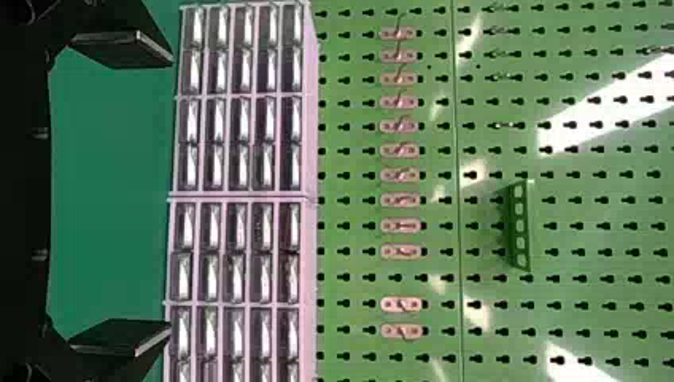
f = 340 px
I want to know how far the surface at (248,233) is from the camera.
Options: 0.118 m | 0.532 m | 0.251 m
0.532 m
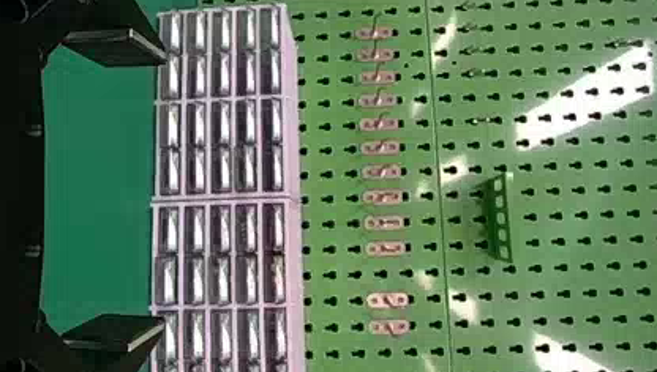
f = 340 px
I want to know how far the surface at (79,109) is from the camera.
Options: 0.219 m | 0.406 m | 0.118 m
0.406 m
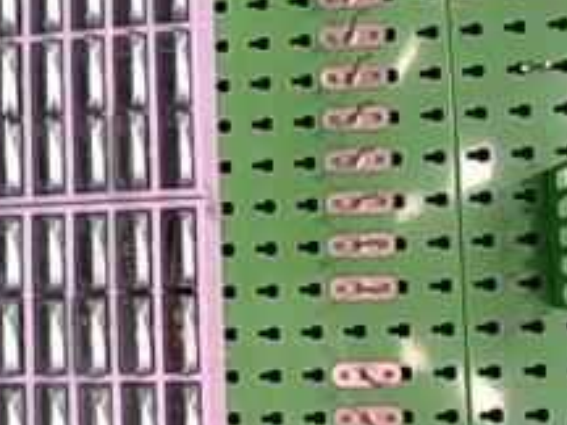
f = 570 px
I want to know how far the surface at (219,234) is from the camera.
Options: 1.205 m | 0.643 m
0.643 m
